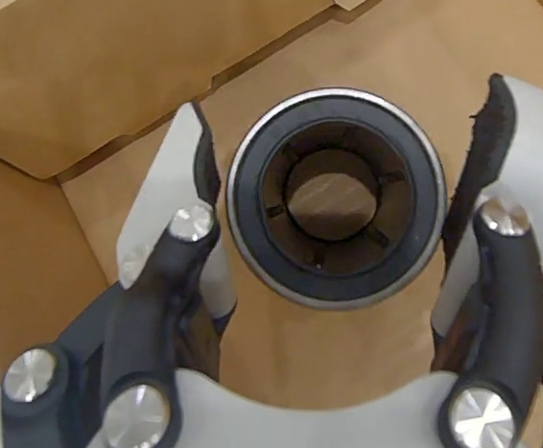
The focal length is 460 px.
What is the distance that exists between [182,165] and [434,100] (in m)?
0.104

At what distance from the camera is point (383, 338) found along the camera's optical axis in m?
0.171

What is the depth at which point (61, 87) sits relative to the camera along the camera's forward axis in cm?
14.6

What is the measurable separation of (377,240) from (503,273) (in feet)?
0.115

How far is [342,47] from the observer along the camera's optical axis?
0.546 ft

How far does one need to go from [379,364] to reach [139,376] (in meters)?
0.118

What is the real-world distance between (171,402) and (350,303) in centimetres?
4.8

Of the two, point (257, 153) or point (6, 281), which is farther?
point (6, 281)

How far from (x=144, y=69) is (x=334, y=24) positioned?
0.072 meters

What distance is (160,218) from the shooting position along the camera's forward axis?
9.6cm

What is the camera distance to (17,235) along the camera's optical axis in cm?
15.5

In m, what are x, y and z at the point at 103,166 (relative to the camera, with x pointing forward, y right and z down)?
(0.185, -0.065, -0.022)

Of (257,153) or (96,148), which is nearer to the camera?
(257,153)

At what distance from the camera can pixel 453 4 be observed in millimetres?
157

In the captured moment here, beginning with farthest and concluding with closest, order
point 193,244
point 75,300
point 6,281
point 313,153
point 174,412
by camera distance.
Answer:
point 75,300, point 6,281, point 313,153, point 193,244, point 174,412

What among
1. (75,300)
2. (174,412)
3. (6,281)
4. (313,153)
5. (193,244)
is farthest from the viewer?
(75,300)

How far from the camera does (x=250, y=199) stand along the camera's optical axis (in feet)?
0.342

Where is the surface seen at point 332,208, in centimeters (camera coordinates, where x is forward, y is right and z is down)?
(17.1, 2.1, -0.5)

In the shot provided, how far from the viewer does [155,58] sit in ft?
0.491

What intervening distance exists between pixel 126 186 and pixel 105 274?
0.108ft

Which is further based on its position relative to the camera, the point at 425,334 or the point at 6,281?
the point at 425,334

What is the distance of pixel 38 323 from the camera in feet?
0.474

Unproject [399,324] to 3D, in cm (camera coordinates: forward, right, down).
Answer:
(17.0, 4.5, 3.5)
